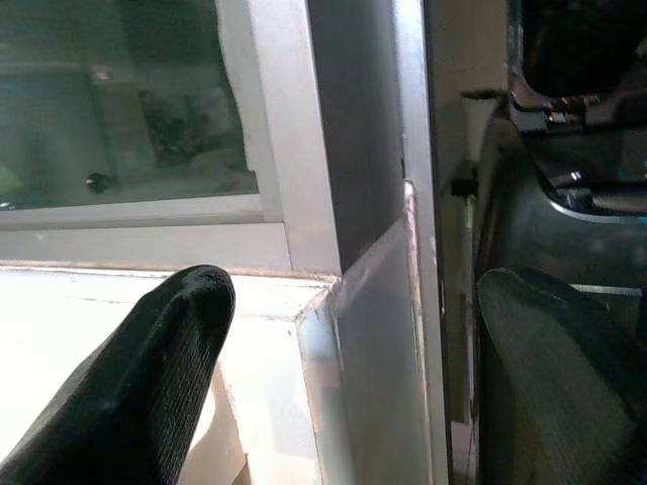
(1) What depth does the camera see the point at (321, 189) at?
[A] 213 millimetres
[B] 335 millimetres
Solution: [A]
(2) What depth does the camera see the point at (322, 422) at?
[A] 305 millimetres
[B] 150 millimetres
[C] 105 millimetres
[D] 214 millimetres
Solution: [D]
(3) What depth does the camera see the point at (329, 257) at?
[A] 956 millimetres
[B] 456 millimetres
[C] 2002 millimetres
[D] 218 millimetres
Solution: [D]
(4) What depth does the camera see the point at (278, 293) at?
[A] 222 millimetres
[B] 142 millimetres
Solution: [A]
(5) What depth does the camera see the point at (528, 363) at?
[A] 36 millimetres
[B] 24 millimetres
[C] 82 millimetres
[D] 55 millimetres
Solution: [C]
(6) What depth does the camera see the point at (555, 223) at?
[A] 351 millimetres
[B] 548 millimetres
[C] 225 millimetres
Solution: [A]
